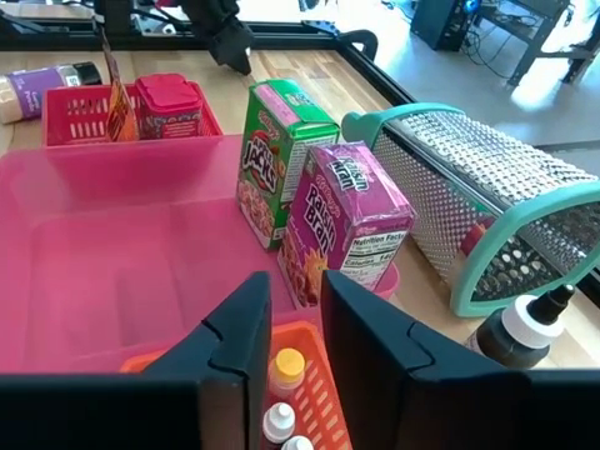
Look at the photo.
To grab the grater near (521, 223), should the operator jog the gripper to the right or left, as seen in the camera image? Right
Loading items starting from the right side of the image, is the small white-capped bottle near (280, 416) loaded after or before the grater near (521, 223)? After
